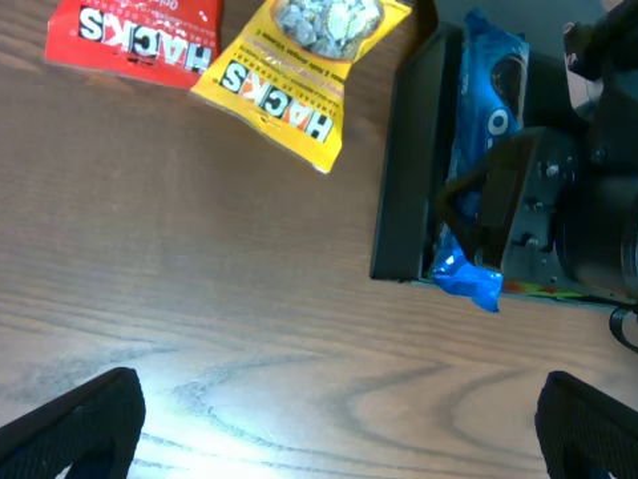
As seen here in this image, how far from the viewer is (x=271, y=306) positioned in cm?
33.8

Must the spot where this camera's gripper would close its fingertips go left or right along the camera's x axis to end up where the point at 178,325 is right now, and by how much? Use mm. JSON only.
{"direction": "left", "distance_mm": 106}

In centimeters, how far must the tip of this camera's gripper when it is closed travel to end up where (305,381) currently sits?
25.8

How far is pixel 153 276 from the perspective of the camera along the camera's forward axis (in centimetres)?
32.0

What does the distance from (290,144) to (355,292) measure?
0.129m

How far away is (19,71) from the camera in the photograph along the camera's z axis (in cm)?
30.8

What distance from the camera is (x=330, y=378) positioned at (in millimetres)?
345

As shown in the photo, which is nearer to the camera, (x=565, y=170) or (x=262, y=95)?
(x=565, y=170)

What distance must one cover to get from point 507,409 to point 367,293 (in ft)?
0.561

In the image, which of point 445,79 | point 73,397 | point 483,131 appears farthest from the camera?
point 445,79

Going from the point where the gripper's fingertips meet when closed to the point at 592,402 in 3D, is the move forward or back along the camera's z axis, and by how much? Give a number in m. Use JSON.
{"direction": "back", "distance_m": 0.021}

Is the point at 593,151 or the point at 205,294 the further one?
the point at 205,294

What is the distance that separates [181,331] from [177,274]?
0.138 ft

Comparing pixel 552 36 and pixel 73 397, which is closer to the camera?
pixel 73 397

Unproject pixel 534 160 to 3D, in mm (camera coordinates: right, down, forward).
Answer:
(88, -32, 172)

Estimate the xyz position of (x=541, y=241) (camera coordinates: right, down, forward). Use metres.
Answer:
(0.094, 0.001, 0.179)

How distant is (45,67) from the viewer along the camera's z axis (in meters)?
0.312

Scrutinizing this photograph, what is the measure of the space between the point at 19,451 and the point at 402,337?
0.324m

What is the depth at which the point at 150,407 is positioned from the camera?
1.028ft

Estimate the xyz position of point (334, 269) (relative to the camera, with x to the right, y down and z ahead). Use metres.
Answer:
(0.013, 0.024, 0.352)

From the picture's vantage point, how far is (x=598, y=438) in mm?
72

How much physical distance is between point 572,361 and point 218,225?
0.350 metres

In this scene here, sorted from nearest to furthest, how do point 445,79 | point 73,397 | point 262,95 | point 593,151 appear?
point 73,397
point 593,151
point 445,79
point 262,95

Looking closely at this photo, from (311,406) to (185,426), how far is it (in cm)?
9.5

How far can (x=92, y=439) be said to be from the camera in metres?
0.080

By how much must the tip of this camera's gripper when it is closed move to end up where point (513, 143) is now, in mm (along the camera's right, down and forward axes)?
(81, -76, 88)

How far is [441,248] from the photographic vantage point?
27.0cm
